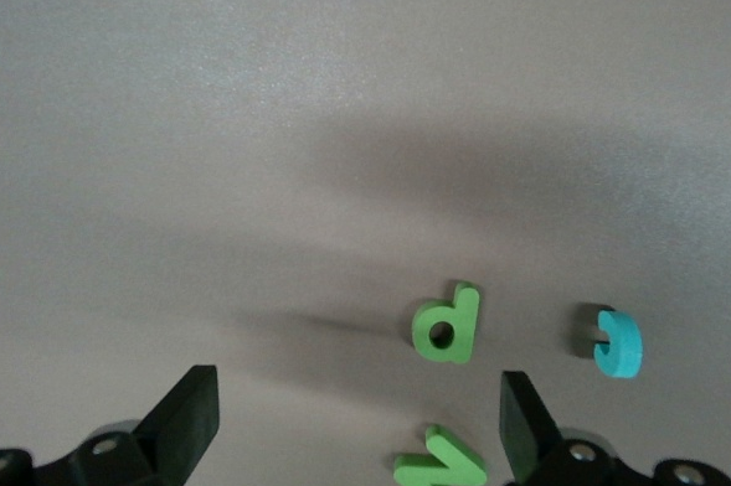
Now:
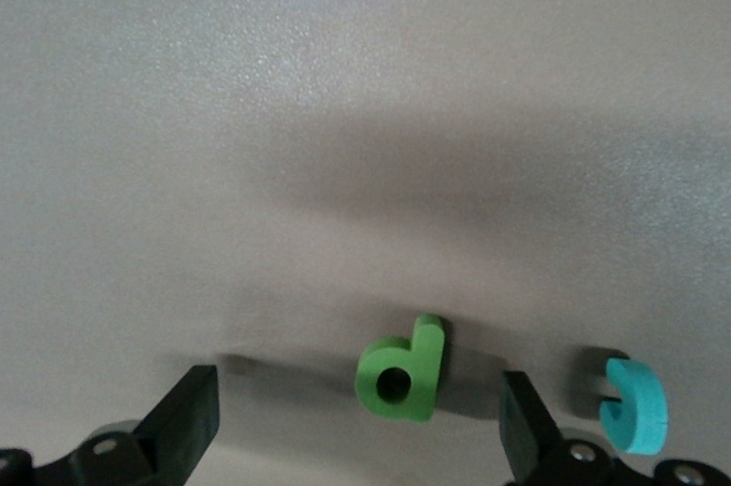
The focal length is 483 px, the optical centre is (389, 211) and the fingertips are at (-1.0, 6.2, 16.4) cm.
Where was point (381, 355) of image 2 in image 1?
[432, 312]
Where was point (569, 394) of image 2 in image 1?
[570, 339]
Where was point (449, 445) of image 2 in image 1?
[483, 381]
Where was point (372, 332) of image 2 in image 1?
[420, 294]
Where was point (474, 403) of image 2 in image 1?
[501, 347]
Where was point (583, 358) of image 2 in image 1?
[581, 312]
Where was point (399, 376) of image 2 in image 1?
[445, 327]
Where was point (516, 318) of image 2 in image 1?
[530, 282]
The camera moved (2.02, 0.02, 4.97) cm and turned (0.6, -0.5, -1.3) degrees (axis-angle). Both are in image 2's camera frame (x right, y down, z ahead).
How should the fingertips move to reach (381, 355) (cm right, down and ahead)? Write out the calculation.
Match in image 1: (432, 312)
Lens distortion: small
Corrected for the turn = (432, 312) rotated by (-0.6, 0.5, 1.3) degrees = (434, 318)
Parallax in x = 434 - 381 = 53 px
Pixels from centre = 434 - 389 = 45 px
Depth = (focal length × move right - pixels from centre × move ahead) / parallax = (483 × 2.02 - 45 × 4.97) / 53 = (975.66 - 223.65) / 53 = 752.01 / 53 = 14.2 cm
Right of the camera = (x - centre x) × depth / focal length = (381 - 389) × 14.2 / 483 = -0.2 cm
Down from the camera = (y - centre y) × depth / focal length = (355 - 211) × 14.2 / 483 = 4.2 cm
From the fingertips = (right, down, depth) - fingertips = (-0.2, 4.2, 14.2) - (-1.0, 6.2, 16.4) = (0.8, -2.0, -2.2) cm
If I closed now, would that point be between the fingertips? no
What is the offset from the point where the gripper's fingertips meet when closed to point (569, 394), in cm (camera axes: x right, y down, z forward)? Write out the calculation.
Match in image 1: (570, 339)
Lens distortion: small
Corrected for the turn = (570, 339) rotated by (-0.6, 0.5, 1.3) degrees = (572, 349)
Parallax in y = 349 - 394 = -45 px
Pixels from centre = 349 - 211 = 138 px
Depth = (focal length × move down - pixels from centre × move ahead) / parallax = (483 × 0.02 - 138 × 4.97) / (-45) = (9.66 - 685.86) / (-45) = -676.2 / (-45) = 15.0 cm
Right of the camera = (x - centre x) × depth / focal length = (569 - 389) × 15.0 / 483 = 5.6 cm
Down from the camera = (y - centre y) × depth / focal length = (394 - 211) × 15.0 / 483 = 5.7 cm
From the fingertips = (right, down, depth) - fingertips = (5.6, 5.7, 15.0) - (-1.0, 6.2, 16.4) = (6.6, -0.5, -1.4) cm
If I closed now, would that point be between the fingertips? no
